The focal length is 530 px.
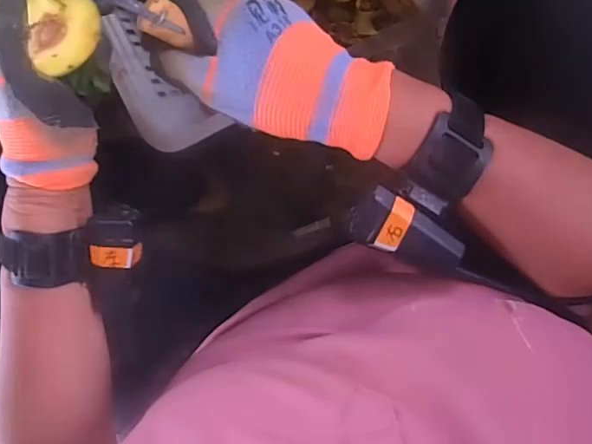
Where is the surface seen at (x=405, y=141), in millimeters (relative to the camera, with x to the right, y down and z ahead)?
(58, -42, 275)

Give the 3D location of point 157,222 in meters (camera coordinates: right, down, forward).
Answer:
(-0.224, 0.001, 0.844)

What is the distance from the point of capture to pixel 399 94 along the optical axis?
0.28 metres

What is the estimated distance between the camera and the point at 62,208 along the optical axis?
0.31 metres

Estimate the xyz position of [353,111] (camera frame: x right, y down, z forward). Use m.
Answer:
(0.031, -0.057, 0.275)

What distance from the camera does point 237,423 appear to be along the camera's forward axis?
22.5 centimetres

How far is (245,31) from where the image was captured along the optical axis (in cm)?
26.5

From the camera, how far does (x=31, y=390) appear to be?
31.2cm

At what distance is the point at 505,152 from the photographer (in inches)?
10.86

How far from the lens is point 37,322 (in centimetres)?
31.5

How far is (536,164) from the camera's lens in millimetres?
277

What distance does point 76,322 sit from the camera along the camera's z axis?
331 millimetres
